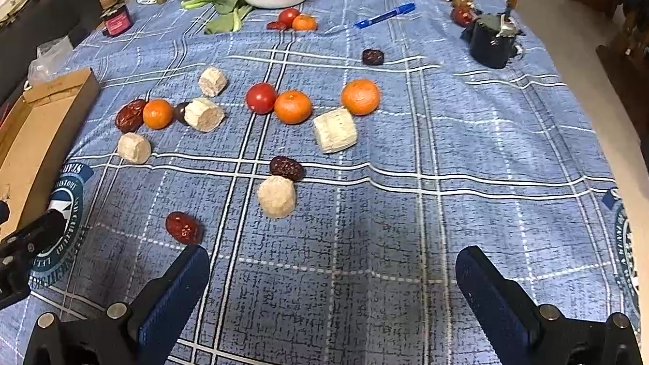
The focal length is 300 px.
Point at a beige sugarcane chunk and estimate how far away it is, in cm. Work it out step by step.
Position in the image: (335, 129)
Edge pixels: (315, 137), (354, 124)
Size in the image = √((354 − 315)² + (137 − 124)²) = 41 px
Actual size ≈ 3.2 cm
Distance from the camera = focal length × actual size ÷ size in the image = 300 × 3.2 ÷ 41 = 23.4 cm
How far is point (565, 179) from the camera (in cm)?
21.8
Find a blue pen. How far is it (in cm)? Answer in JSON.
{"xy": [403, 8], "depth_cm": 41.2}
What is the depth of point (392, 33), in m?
0.37
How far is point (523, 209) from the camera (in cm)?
20.7
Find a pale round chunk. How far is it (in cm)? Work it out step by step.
Position in the image: (276, 194)
Edge pixels: (276, 175), (276, 218)
Size in the image = 218 − 175 = 43 px
Actual size ≈ 3.1 cm
Distance from the camera = focal length × actual size ÷ size in the image = 300 × 3.1 ÷ 43 = 21.6 cm
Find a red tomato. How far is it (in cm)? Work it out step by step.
Position in the image: (260, 98)
Edge pixels: (256, 113), (265, 82)
Size in the image = √((265 − 256)² + (113 − 82)²) = 32 px
Actual size ≈ 3.1 cm
Distance from the camera = focal length × actual size ÷ size in the image = 300 × 3.1 ÷ 32 = 29.1 cm
